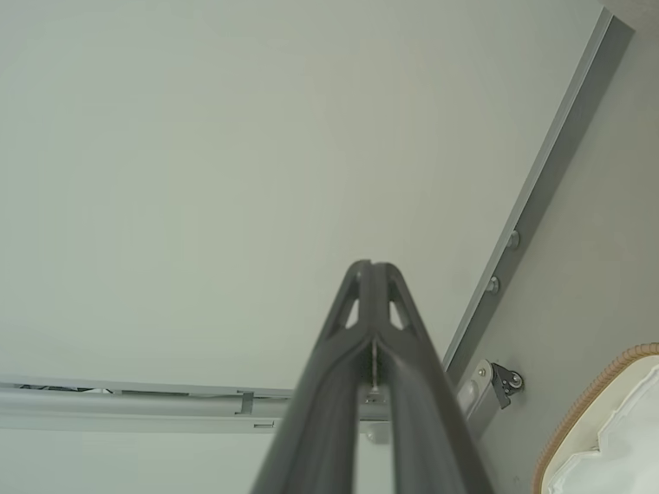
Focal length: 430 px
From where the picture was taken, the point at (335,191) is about 66.9 centimeters away.
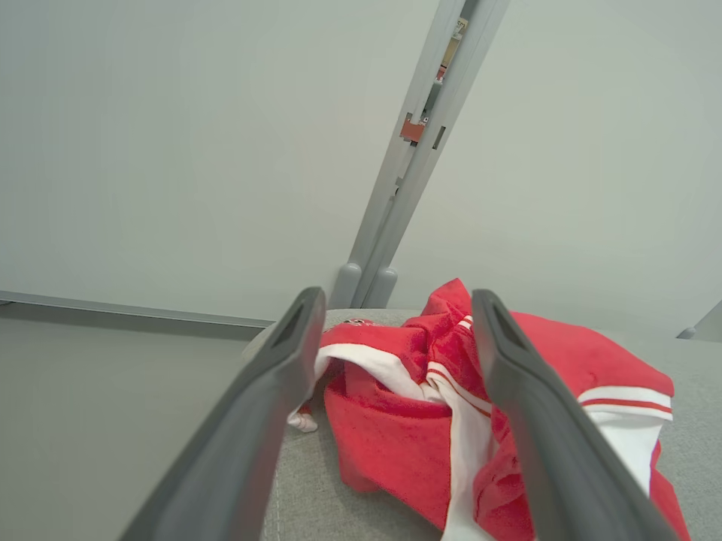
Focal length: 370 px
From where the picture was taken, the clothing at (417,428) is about 20.5 centimeters away.
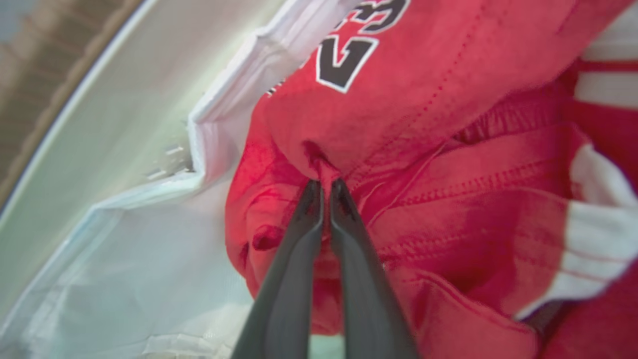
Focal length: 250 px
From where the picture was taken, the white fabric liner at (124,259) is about 8.7 centimeters away.
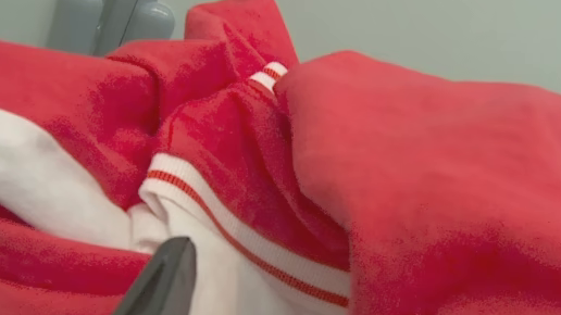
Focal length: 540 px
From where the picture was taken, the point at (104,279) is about 11.2 centimeters away.
